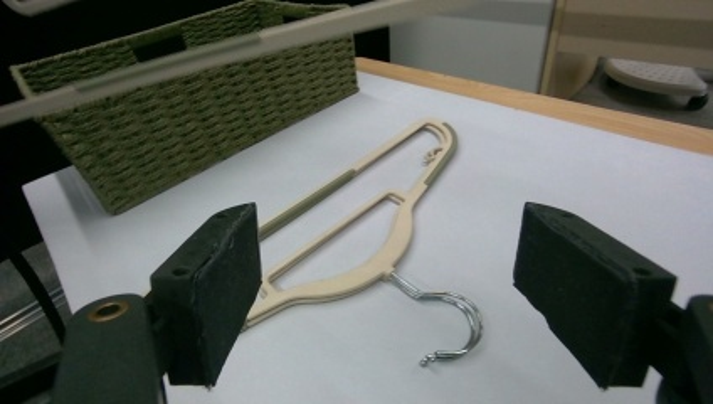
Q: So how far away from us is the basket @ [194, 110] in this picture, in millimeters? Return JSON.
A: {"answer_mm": 408}
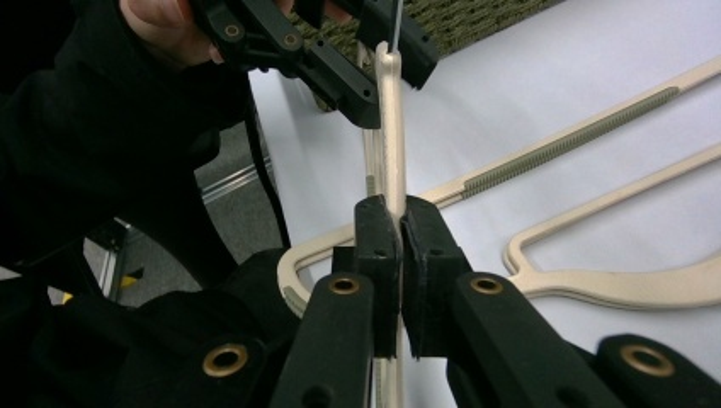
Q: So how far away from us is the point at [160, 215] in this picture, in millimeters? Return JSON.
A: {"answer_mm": 436}
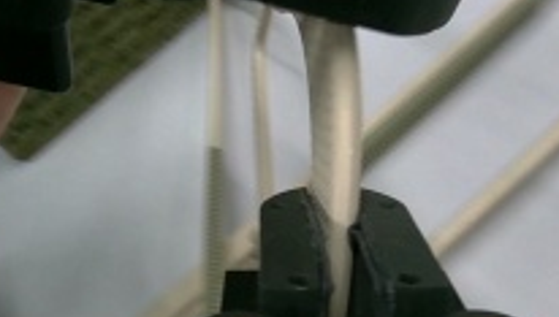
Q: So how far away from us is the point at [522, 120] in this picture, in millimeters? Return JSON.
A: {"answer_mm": 209}
